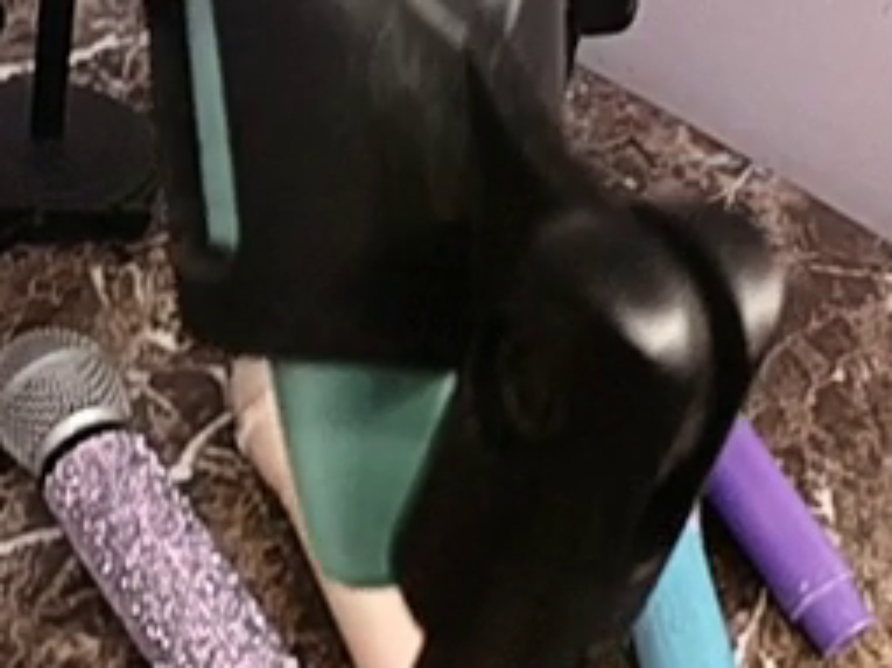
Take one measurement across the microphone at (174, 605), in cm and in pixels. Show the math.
Real size ≈ 3.9 cm
Opposite edges: (132, 634), (234, 567)
Size in the image = √((234 − 132)² + (634 − 567)²) = 122 px
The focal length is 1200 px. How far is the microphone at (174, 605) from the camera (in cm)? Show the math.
Depth = focal length × real size / size in the image = 1200 × 3.9 / 122 = 38.4 cm
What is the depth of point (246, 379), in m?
0.437
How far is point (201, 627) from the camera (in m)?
0.352
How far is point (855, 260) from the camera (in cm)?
66.4
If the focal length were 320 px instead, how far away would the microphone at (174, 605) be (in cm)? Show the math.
Depth = focal length × real size / size in the image = 320 × 3.9 / 122 = 10.2 cm
